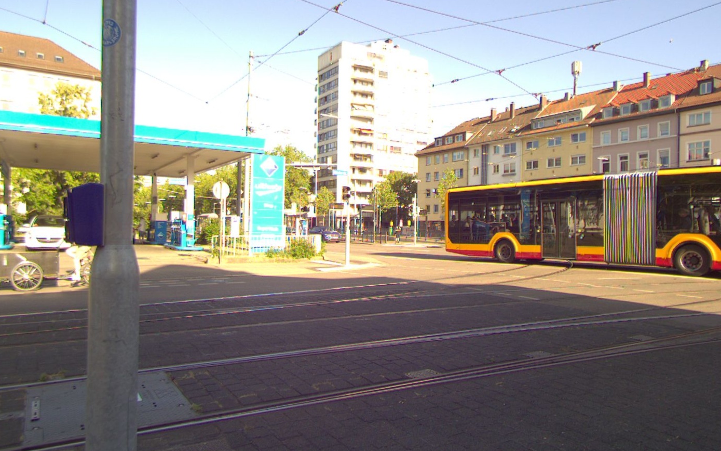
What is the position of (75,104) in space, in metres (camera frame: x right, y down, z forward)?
(-28.49, -11.61, 49.66)

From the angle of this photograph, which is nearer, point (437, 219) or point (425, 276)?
point (425, 276)

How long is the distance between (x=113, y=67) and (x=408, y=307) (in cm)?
716

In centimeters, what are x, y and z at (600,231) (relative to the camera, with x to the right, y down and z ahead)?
(836, 21, 1830)

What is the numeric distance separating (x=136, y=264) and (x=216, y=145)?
888 cm

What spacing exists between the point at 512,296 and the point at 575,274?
18.0 feet

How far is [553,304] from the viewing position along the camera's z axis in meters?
8.93

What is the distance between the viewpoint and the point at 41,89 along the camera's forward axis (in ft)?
177

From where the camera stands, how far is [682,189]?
1659cm

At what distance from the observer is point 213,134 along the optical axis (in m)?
22.7

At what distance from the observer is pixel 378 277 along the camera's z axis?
1332cm

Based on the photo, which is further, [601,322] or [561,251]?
[561,251]

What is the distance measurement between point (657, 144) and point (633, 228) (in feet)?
157

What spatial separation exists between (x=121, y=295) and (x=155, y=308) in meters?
2.12

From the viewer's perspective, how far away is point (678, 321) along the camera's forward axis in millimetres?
7799

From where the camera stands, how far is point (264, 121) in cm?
3032

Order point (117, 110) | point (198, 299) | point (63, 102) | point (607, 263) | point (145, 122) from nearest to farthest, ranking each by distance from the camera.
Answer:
point (117, 110), point (198, 299), point (607, 263), point (145, 122), point (63, 102)

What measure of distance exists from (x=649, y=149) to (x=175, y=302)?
6226 cm

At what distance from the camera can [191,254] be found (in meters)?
19.8

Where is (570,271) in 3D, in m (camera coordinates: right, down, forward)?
(6.25, 1.32, 15.59)

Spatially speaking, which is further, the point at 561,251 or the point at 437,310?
the point at 561,251

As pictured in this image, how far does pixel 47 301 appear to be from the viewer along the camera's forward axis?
335 inches

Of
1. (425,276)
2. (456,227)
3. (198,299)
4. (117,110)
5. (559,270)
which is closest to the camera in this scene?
(117,110)
